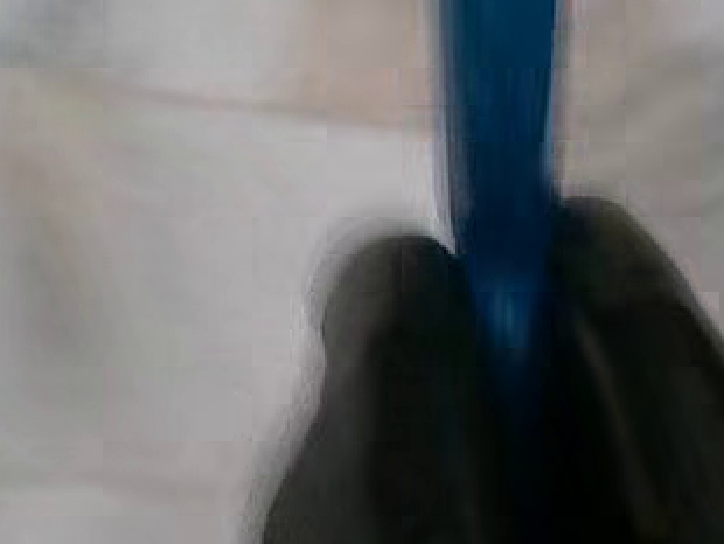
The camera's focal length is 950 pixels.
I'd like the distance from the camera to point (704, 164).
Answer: 0.848 meters
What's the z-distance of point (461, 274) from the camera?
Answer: 0.082 meters
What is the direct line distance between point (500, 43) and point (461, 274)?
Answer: 0.020 meters
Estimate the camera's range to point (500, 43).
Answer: 0.074 meters
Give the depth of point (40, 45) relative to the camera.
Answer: 0.797 meters
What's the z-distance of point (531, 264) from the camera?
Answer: 0.080 meters
